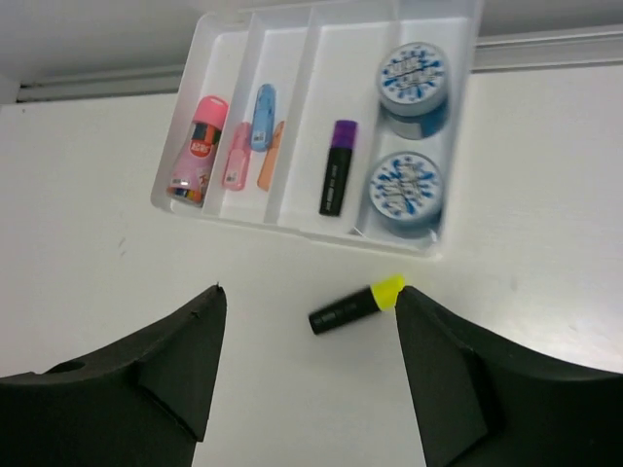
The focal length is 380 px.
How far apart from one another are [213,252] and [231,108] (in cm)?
17.4

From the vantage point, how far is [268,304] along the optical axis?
1.380 ft

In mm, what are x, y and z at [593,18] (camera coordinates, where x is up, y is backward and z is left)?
(218, -377, -273)

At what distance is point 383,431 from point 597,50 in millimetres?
416

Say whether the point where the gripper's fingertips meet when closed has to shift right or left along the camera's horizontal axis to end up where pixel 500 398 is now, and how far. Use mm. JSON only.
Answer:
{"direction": "right", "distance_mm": 35}

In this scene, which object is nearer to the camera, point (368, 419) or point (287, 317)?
point (368, 419)

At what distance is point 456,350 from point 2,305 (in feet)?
2.295

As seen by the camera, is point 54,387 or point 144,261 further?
point 144,261

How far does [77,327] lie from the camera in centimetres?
50.7

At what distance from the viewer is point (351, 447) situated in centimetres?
36.2

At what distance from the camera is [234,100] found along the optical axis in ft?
1.513

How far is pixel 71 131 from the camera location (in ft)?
1.945

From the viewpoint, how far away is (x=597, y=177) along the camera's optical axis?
0.337 m

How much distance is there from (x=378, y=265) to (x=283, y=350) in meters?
0.134

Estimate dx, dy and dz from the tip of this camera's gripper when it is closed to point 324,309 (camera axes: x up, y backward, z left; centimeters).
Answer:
(-5.1, -23.8, -0.9)

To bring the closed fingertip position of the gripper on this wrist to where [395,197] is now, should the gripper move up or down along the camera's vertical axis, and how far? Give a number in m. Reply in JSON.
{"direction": "up", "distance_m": 0.055}

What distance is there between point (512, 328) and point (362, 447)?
17.7 cm

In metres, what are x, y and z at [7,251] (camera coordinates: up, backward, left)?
(-0.021, -0.587, 0.483)

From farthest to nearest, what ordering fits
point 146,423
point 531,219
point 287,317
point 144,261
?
point 144,261 → point 287,317 → point 531,219 → point 146,423

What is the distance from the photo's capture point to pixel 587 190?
13.32 inches

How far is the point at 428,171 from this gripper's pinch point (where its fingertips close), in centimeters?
20.8

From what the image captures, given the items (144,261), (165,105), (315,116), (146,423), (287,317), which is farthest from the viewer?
(165,105)

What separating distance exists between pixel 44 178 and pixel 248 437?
506 millimetres

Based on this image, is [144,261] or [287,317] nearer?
[287,317]

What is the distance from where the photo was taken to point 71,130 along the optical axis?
0.593 metres

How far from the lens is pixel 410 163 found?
0.325 metres

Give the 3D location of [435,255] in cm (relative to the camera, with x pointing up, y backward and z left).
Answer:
(-1.7, -37.0, -11.3)
